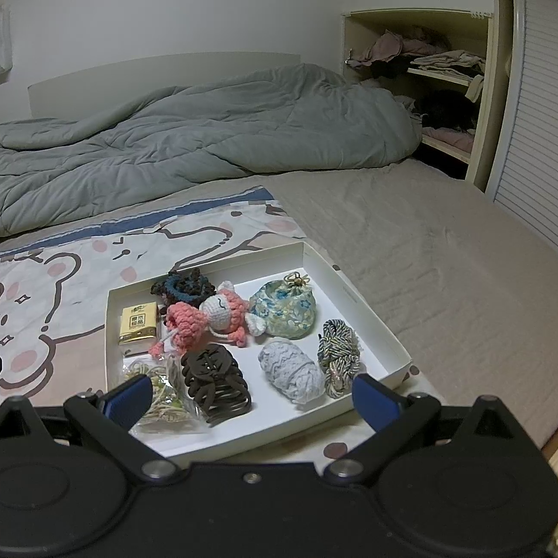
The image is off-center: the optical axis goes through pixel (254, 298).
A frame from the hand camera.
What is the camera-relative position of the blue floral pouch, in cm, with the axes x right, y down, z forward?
3.9, 0.6, 41.8

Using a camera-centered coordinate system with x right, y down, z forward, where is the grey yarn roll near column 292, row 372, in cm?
3.7, 7.6, 32.0

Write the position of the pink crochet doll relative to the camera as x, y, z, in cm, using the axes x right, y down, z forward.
-4.0, 2.0, 38.9

